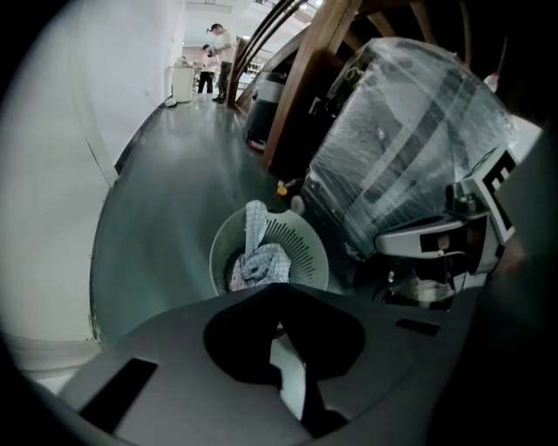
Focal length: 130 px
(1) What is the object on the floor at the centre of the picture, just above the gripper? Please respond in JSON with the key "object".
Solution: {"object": "round perforated basket"}
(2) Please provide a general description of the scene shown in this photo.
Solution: The photo is a wide-angle view along an indoor passage with a dark greenish floor and a white wall on the left, with part of a dark gripper visible at the bottom. A round, pale container holding cloth stands on the floor, and a large item wrapped in clear plastic is on the right beside a wooden structure. People are standing in the brighter area at the far end.
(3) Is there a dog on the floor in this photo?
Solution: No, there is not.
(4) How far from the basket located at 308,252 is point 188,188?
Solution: 0.768m
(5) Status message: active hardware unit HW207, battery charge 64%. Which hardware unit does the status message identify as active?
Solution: The status message identifies HW207 as the active hardware unit.
